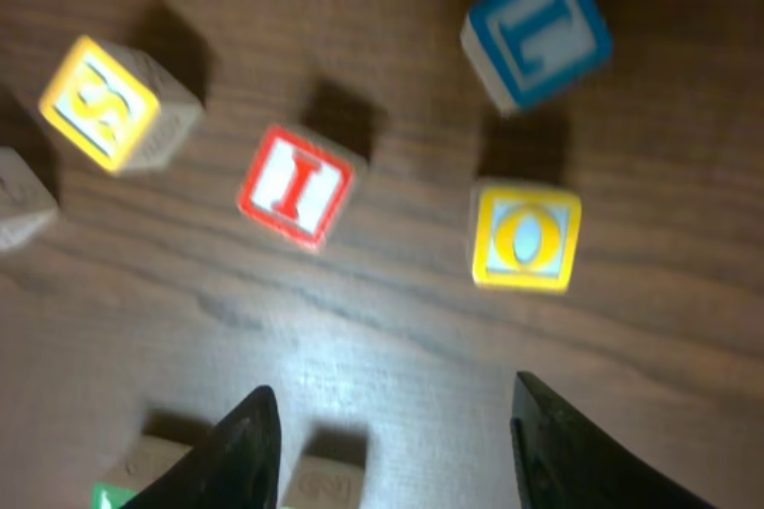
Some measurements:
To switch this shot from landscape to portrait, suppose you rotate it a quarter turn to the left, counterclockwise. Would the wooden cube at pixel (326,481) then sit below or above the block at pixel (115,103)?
above
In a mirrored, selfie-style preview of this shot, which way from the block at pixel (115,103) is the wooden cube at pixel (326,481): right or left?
left
